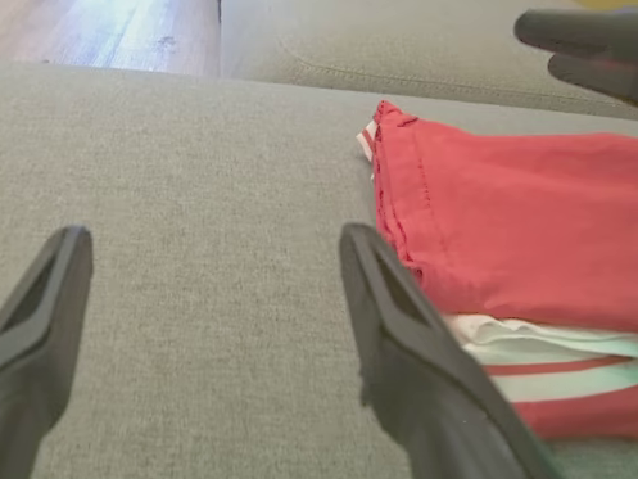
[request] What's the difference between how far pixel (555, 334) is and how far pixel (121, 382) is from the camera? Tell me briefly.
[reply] Close to 0.033 metres.
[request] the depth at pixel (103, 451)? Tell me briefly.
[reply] Approximately 0.185 metres.
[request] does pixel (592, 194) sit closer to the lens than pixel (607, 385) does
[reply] Nope.
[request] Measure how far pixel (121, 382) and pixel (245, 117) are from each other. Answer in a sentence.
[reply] That's roughly 0.218 metres.
